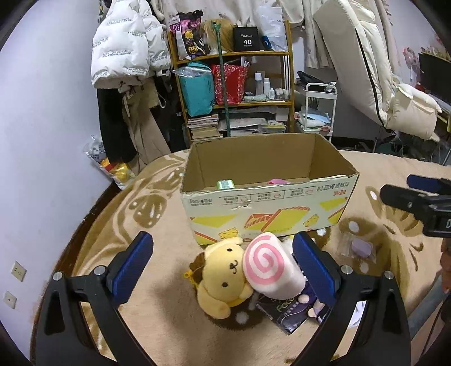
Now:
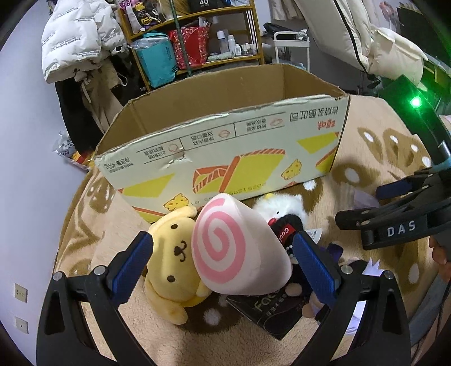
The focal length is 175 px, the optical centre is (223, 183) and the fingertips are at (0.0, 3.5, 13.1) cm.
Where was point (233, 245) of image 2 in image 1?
[276, 264]
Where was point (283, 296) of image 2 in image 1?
[296, 303]
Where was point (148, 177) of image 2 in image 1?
[218, 214]
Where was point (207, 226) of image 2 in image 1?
[257, 252]
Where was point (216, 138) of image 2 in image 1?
[272, 197]
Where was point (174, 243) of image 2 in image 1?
[229, 261]
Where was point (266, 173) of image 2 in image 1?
[294, 221]
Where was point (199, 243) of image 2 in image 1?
[250, 261]
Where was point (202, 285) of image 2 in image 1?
[245, 290]
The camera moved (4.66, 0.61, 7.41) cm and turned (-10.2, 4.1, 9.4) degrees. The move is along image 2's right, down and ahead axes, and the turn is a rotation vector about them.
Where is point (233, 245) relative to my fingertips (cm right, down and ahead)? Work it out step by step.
In image 1: (276, 264)
Lens distortion: too large to triangulate
Estimated depth ≈ 10.0 cm
Right of the camera ≈ 0.6 cm
Down from the camera ≈ 3.7 cm
Offset = (right, down, depth) - fingertips = (0.6, 3.7, 10.0) - (0.0, 3.5, 13.1) = (0.6, 0.2, -3.1) cm
Between the fingers? maybe
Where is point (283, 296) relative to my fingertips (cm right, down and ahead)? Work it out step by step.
In image 1: (296, 303)
Lens distortion: too large to triangulate
Estimated depth ≈ 11.4 cm
Right of the camera ≈ 5.0 cm
Down from the camera ≈ 9.2 cm
Offset = (right, down, depth) - fingertips = (5.0, 9.2, 11.4) - (0.0, 3.5, 13.1) = (5.0, 5.7, -1.7) cm
Between the fingers? no
